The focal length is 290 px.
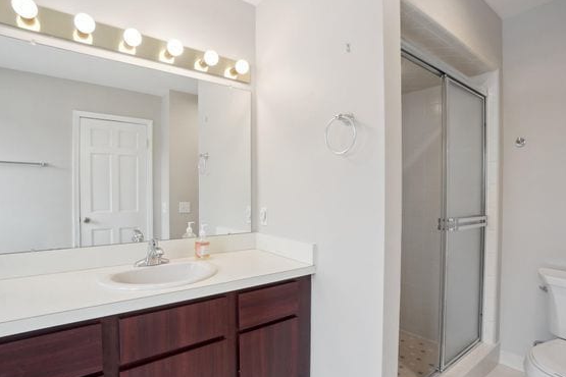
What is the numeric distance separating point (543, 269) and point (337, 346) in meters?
1.50

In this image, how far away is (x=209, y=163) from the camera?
6.25ft

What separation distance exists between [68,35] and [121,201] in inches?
34.0

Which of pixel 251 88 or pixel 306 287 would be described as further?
pixel 251 88

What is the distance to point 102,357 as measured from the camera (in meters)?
1.02

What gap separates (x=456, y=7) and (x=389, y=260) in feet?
4.94

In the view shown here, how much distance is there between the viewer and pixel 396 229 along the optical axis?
1.31m

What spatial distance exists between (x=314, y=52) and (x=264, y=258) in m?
1.20

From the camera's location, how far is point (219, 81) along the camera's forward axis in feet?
6.35

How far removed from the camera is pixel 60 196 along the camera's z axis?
4.68 ft

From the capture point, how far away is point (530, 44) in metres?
2.13

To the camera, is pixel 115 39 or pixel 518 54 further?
pixel 518 54

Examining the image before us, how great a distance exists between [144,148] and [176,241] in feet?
1.91

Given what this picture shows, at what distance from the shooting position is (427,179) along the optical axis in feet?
7.16

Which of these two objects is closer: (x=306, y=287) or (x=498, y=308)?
(x=306, y=287)

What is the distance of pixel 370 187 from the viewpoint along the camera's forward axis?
1308 millimetres

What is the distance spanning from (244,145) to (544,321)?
93.4 inches

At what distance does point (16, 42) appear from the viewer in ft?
4.39

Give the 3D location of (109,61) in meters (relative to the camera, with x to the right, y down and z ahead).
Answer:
(-0.93, -0.68, 1.56)

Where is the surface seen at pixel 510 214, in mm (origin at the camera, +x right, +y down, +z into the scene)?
(1672, 195, 2197)

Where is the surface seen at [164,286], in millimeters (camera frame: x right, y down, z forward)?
(-483, 402, 1166)
